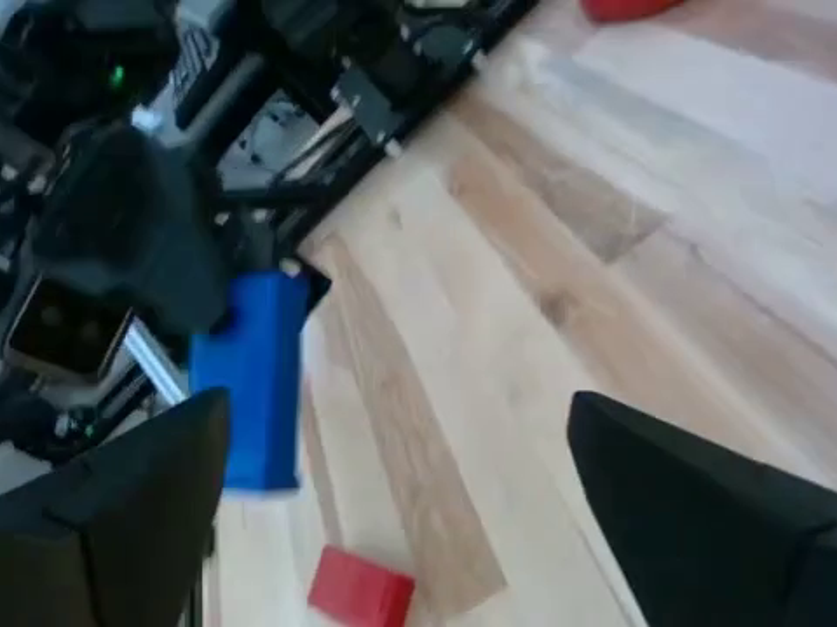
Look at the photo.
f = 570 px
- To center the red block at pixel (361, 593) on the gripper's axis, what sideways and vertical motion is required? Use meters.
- left: 0.004 meters, down: 0.188 meters
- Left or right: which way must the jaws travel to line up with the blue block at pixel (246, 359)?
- left
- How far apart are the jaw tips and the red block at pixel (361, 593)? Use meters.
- 0.232 meters
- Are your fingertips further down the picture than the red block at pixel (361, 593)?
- no
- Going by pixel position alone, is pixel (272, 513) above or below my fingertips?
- below
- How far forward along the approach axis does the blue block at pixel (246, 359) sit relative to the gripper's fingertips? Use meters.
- 0.053 meters
